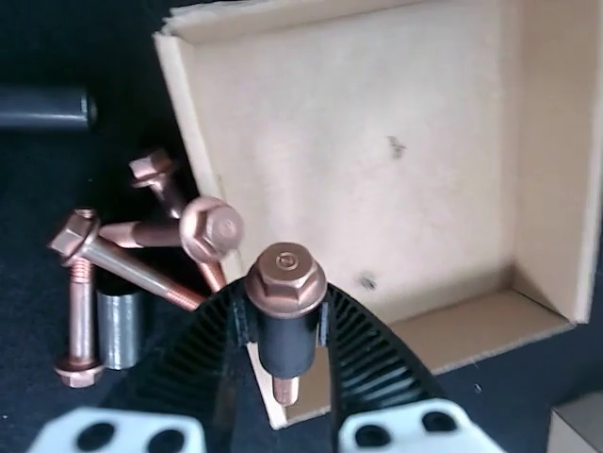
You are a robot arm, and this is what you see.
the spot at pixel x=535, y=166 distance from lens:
210 millimetres.
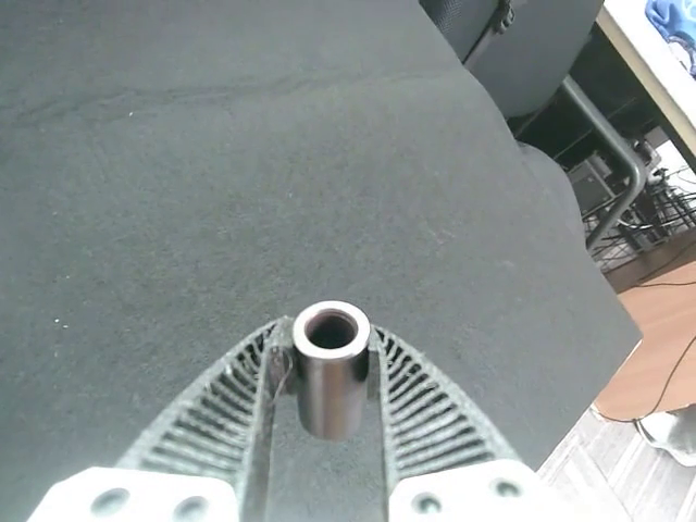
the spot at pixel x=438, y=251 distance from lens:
350 millimetres.
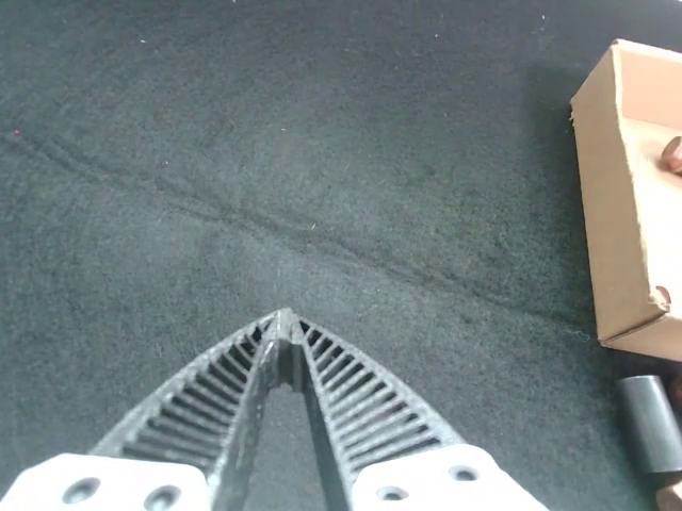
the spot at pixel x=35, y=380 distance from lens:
242 millimetres.
